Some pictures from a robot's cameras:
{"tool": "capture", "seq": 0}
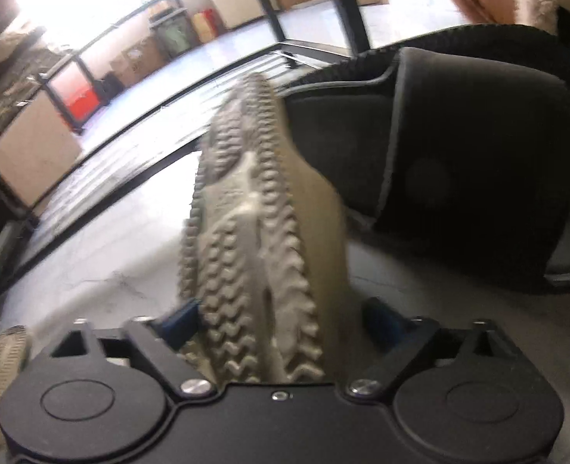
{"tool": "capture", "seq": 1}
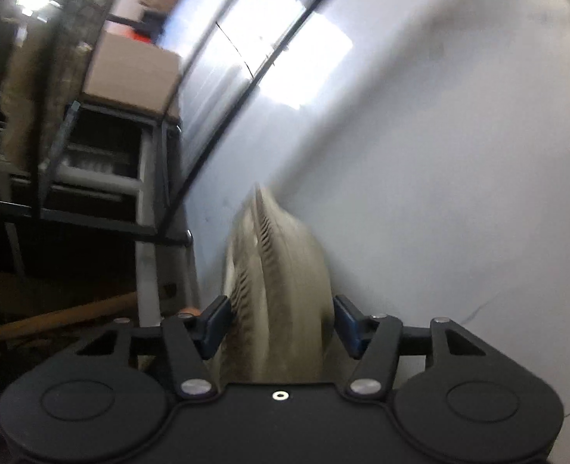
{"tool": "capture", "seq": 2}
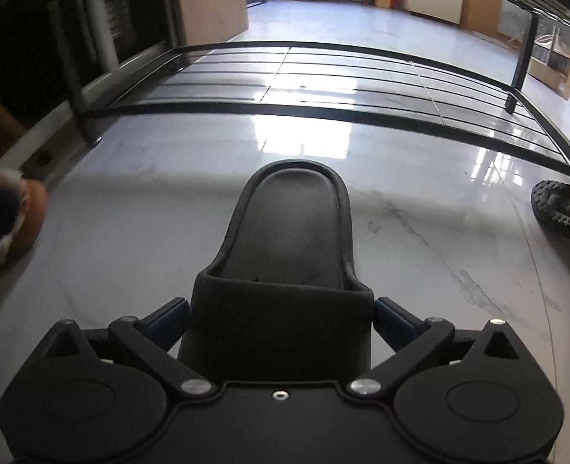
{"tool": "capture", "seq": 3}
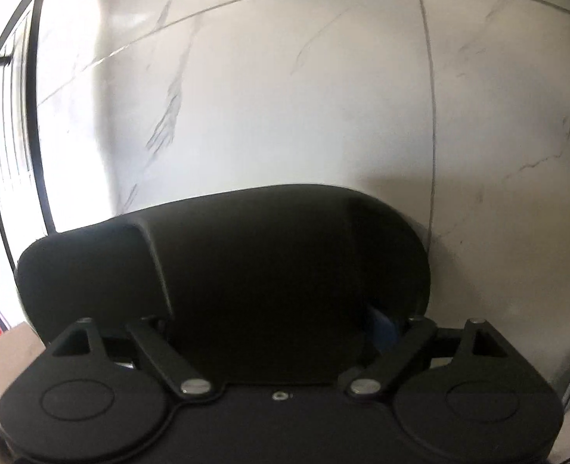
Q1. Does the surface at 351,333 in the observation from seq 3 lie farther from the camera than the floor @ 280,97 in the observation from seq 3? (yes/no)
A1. No

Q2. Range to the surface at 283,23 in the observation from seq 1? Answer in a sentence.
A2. From where the picture was taken, the surface at 283,23 in the observation from seq 1 is about 34.2 cm away.

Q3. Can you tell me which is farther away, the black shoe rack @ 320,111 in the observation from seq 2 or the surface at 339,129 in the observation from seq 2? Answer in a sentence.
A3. Seen from the camera, of the black shoe rack @ 320,111 in the observation from seq 2 and the surface at 339,129 in the observation from seq 2 the further one is the surface at 339,129 in the observation from seq 2.

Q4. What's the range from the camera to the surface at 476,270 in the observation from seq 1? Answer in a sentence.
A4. The surface at 476,270 in the observation from seq 1 appears at a camera distance of 14.2 cm.

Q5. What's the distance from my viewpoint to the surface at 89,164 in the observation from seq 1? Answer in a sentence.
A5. The camera is separated from the surface at 89,164 in the observation from seq 1 by 50.0 cm.

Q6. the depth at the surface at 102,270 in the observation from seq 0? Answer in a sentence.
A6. Measured from the camera, the surface at 102,270 in the observation from seq 0 is 28.9 cm away.

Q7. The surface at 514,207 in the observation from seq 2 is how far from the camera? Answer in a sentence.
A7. Measured from the camera, the surface at 514,207 in the observation from seq 2 is 26.5 cm away.

